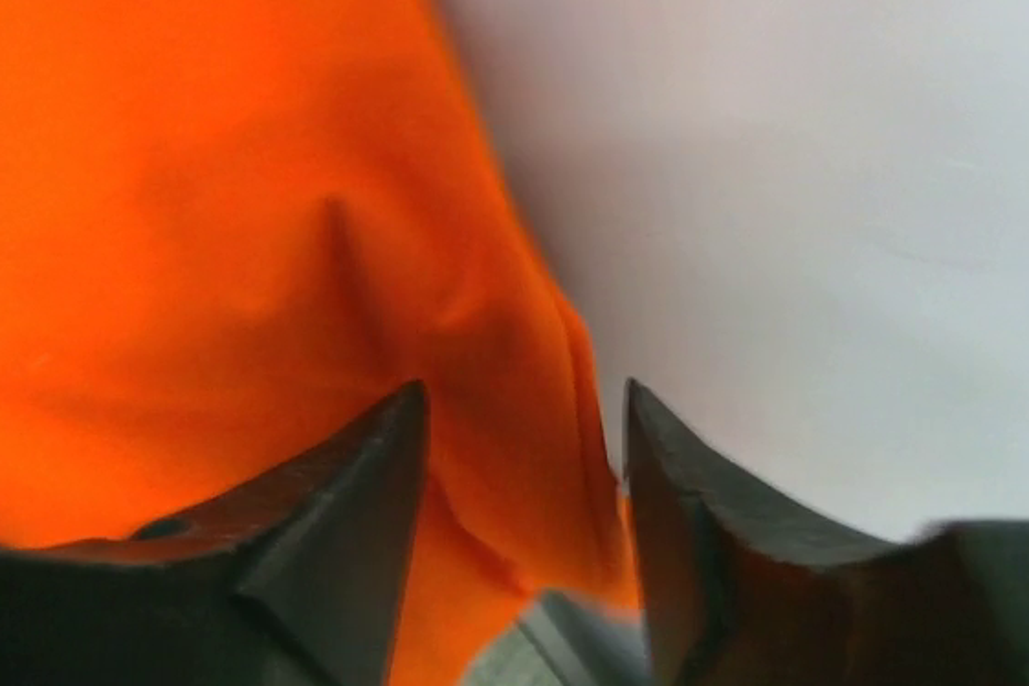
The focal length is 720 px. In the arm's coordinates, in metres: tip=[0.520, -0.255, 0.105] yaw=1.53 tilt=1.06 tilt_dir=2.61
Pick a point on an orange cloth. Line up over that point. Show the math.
Orange cloth: pixel (230, 213)
Where the gripper would land: (519, 400)
Offset right in the picture ≈ -0.048 m
Offset up in the picture ≈ 0.039 m
Picture right, in the arm's axes = (cos(yaw), sin(yaw)) = (cos(1.53), sin(1.53)) = (0.041, 0.999)
Picture up, in the arm's axes = (-sin(yaw), cos(yaw)) = (-0.999, 0.041)
Move = offset right · picture right + offset up · picture up = -0.048 · (0.041, 0.999) + 0.039 · (-0.999, 0.041) = (-0.041, -0.046) m
Target = tip + move = (0.520, -0.255) + (-0.041, -0.046) = (0.479, -0.301) m
Length of the move = √((-0.041)² + (-0.046)²) = 0.062 m
Already lined up (within 0.02 m)? 0.062 ≥ 0.02, so no
